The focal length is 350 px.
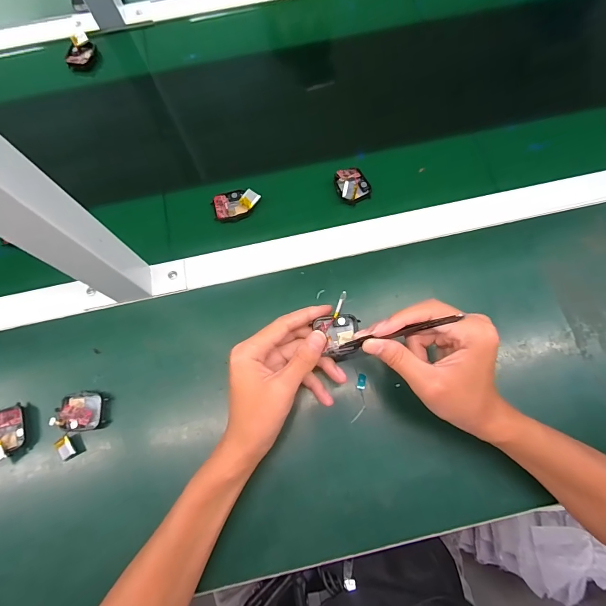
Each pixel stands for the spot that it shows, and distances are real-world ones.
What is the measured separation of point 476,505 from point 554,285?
10.02 inches

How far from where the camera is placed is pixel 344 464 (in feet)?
1.13

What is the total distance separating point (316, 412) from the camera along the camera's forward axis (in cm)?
35.9

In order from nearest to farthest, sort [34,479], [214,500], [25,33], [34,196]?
[34,196] < [214,500] < [34,479] < [25,33]

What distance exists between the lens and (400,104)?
4.333 feet

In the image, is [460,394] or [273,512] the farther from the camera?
[273,512]

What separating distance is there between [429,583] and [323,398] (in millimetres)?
318

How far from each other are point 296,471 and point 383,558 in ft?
0.70

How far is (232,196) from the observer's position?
44.3cm

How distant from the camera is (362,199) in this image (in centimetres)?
44.1

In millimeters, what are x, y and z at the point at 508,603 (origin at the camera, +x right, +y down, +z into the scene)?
(542, 793, 901)

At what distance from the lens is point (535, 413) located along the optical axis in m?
0.35

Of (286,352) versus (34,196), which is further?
(286,352)

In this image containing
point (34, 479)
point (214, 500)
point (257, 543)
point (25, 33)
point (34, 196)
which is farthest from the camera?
point (25, 33)

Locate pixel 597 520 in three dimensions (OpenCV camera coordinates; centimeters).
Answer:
(25.8, 19.1, 30.0)

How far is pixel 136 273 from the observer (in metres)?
0.38

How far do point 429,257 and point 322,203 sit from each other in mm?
145

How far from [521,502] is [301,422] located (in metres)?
0.22

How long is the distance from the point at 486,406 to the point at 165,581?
0.29 metres

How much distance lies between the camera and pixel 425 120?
1.36m

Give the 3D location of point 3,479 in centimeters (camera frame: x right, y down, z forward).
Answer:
(-30.0, 17.7, 35.6)

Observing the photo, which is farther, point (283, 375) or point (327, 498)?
point (327, 498)

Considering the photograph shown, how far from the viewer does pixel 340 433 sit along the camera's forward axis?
1.165 ft
